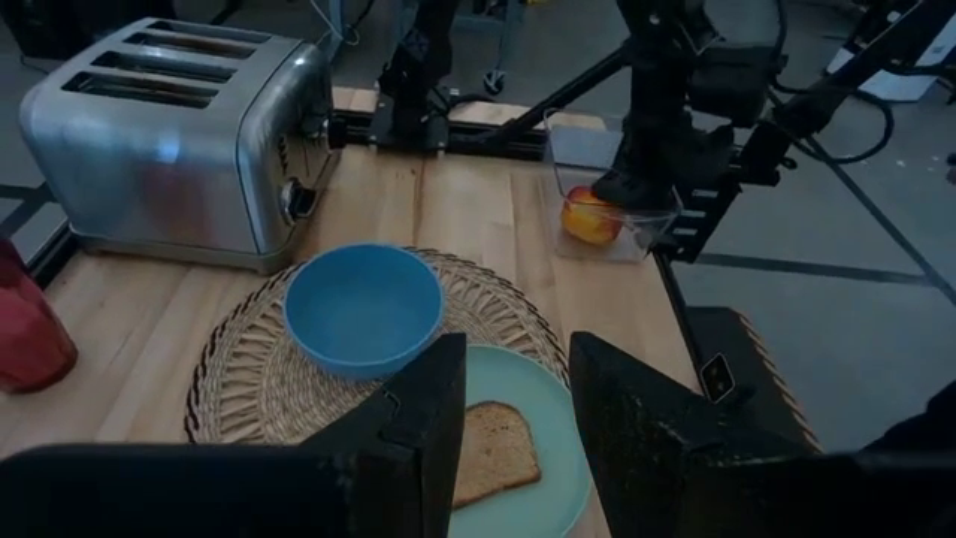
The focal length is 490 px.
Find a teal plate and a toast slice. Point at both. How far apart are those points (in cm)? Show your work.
Teal plate: at (535, 510), depth: about 40.9 cm
Toast slice: at (499, 468), depth: about 42.7 cm
Offset in the image plane: about 4.1 cm
Depth offset = 42.7 - 40.9 = 1.8 cm
Total distance = sqrt(offset in the image plane^2 + depth offset^2) = sqrt(4.1^2 + 1.8^2) = 4.5 cm
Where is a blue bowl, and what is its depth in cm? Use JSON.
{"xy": [363, 308], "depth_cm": 51.9}
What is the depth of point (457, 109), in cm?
88.3
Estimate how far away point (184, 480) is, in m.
0.03
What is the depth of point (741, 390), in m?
0.48
